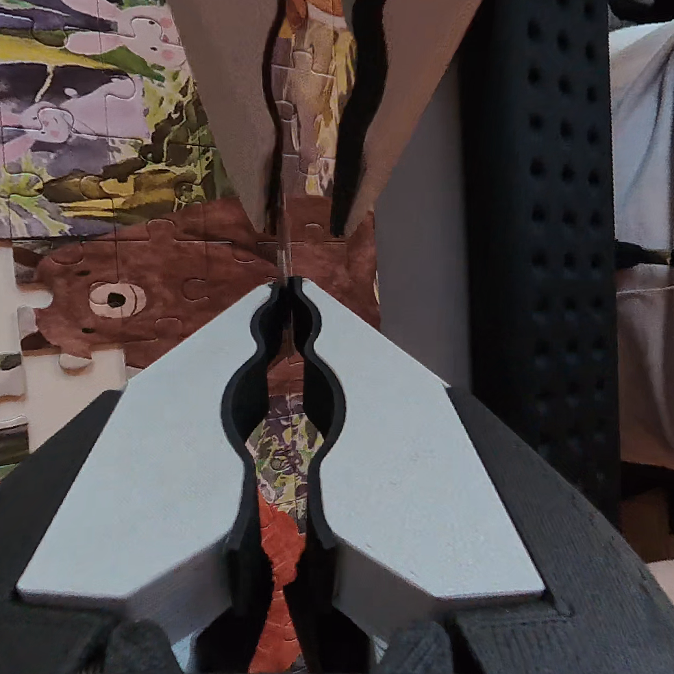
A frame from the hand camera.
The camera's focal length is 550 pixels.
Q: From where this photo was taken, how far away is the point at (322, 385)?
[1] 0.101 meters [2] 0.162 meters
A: 1
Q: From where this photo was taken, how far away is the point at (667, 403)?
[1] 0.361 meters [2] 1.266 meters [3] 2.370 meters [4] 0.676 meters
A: 1
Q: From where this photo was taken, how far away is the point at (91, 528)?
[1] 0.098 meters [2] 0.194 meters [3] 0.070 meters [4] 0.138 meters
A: 3
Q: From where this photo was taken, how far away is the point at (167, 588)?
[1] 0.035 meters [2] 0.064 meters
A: 2
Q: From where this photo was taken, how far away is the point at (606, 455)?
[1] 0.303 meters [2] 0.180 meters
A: 1
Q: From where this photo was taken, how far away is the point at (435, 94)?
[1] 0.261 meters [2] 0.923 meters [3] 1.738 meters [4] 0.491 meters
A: 1
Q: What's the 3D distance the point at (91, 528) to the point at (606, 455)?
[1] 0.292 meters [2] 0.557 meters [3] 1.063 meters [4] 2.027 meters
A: 1
